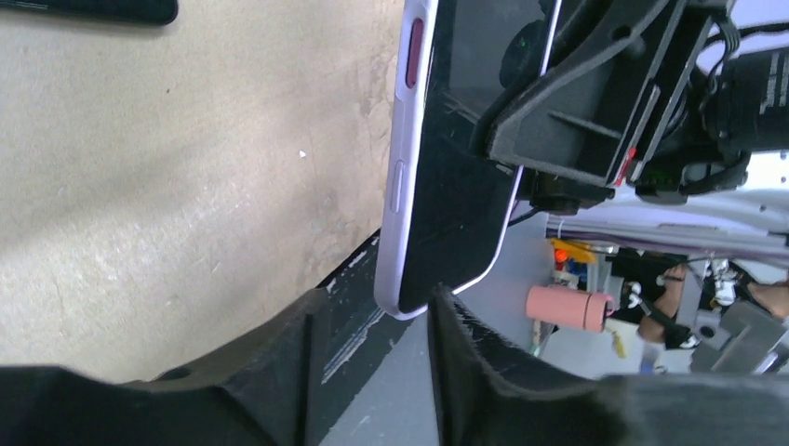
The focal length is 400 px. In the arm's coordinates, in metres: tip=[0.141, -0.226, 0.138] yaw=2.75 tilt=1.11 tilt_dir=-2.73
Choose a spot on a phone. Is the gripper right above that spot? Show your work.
Phone: pixel (474, 42)
Spot straight below the gripper: (379, 294)
Offset right in the image ≈ 0.012 m
Offset up in the image ≈ 0.087 m
Image right, in the arm's axes = (cos(yaw), sin(yaw)) = (cos(2.75), sin(2.75)) = (-0.924, 0.382)
Image up, in the arm's axes = (-sin(yaw), cos(yaw)) = (-0.382, -0.924)
Move = offset right × image right + offset up × image up = 0.012 × (-0.924, 0.382) + 0.087 × (-0.382, -0.924) = (-0.044, -0.076) m
Target = tip + move = (0.141, -0.226) + (-0.044, -0.076) = (0.097, -0.302) m
Length of the move = √((-0.044)² + (-0.076)²) = 0.088 m
Lined up (within 0.02 m)? 0.088 ≥ 0.02, so no
